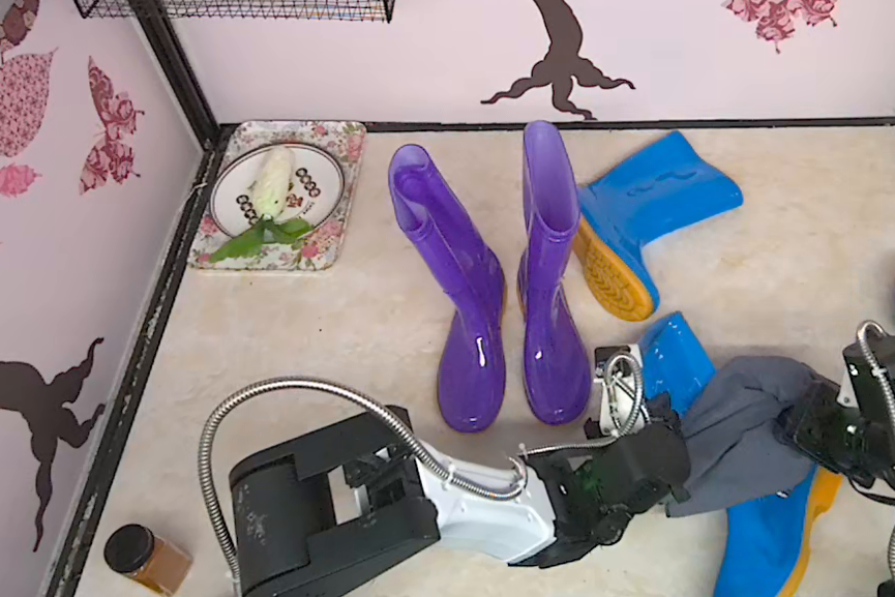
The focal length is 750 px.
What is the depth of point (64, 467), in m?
0.886
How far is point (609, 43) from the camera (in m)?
1.178
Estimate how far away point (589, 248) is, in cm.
99.8
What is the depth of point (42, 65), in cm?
85.9
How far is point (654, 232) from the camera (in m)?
1.085
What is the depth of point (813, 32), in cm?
116.7
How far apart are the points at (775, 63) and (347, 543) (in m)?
0.996
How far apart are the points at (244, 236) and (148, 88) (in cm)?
26.8
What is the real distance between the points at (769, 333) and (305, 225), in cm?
66.1
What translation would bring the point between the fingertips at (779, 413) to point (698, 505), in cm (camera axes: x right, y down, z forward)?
-9.8, 8.4, -4.3
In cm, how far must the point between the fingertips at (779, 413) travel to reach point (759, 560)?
15.3
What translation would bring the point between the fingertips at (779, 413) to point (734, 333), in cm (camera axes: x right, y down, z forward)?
-1.0, -6.0, 15.5
